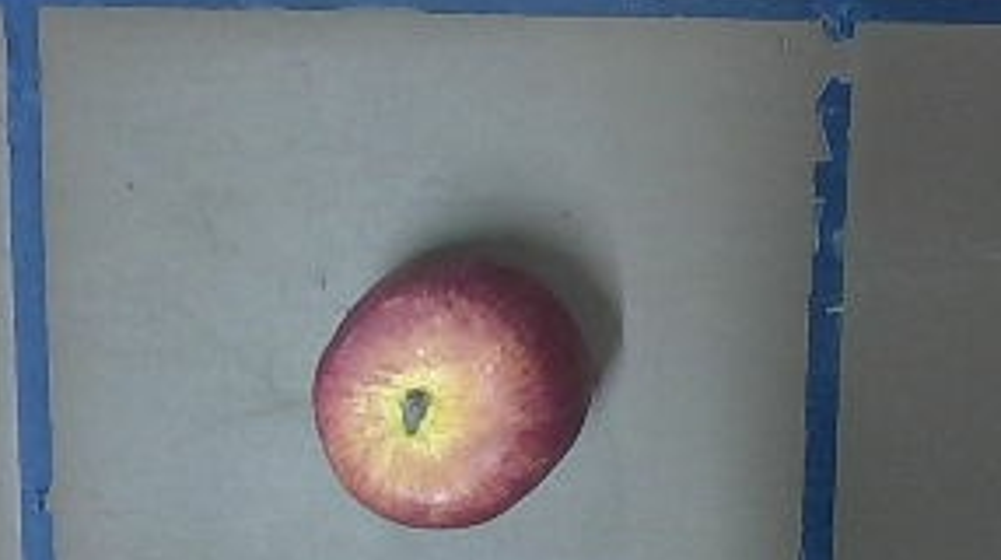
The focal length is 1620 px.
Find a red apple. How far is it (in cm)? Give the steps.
Position in the image: (453, 376)
Edge pixels: (350, 490), (548, 292)
Span in pixels = sqrt((548 - 350)^2 + (490 - 292)^2) = 280 px
Physical span ≈ 7.6 cm
Depth = focal length * physical span / span in pixels = 1620 * 7.6 / 280 = 44.0 cm
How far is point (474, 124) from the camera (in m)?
0.482
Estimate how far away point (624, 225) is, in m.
0.486
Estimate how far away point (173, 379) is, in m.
0.495
